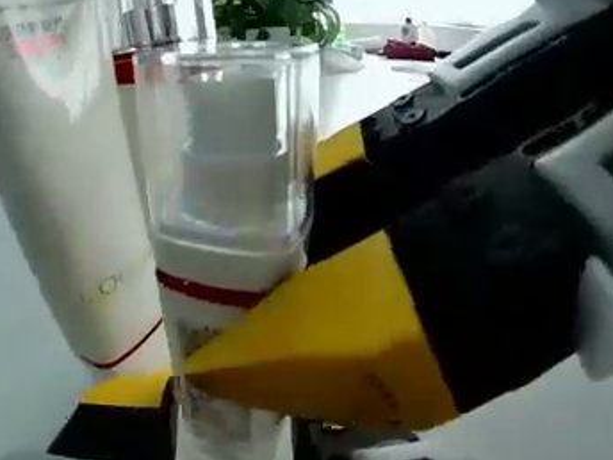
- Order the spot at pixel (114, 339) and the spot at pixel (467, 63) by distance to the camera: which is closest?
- the spot at pixel (467, 63)
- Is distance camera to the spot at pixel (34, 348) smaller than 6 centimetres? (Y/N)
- N
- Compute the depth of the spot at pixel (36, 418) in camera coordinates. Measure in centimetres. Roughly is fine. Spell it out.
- eleven centimetres
